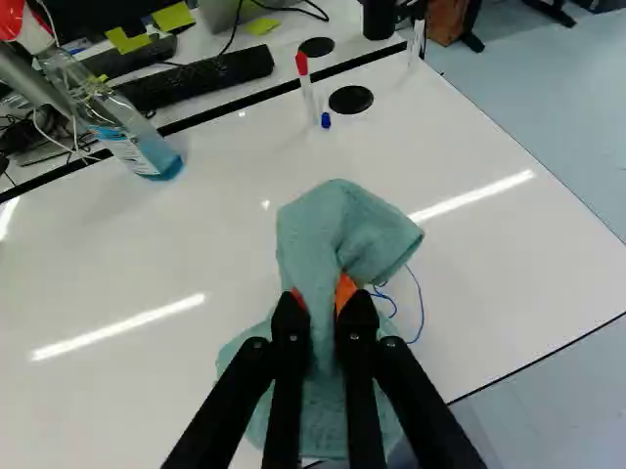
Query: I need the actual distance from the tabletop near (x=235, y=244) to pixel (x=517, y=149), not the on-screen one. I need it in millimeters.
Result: About 472 mm, straight-line.
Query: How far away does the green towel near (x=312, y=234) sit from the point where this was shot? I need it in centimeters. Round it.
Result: Roughly 14 cm.
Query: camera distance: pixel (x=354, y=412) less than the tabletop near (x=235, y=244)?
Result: yes
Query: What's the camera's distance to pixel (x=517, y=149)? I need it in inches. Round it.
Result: 15 in, roughly.
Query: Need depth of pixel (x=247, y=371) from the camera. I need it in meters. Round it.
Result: Looks like 0.11 m.
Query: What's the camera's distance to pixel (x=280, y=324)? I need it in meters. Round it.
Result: 0.12 m or so.
